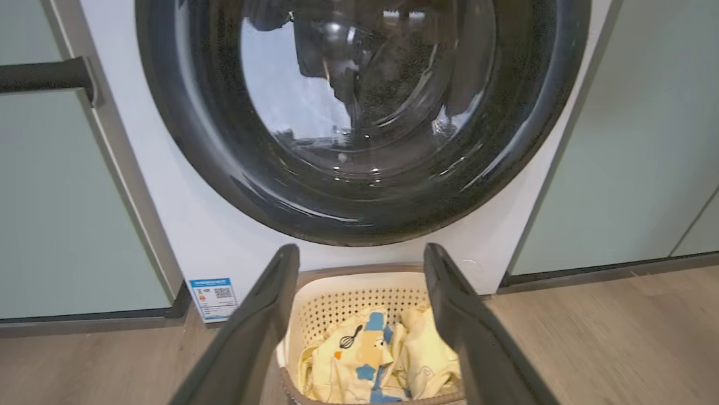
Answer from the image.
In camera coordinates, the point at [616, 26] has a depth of 39.1 cm.
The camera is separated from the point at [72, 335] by 63.5 cm.
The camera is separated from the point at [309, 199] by 44.8 cm.
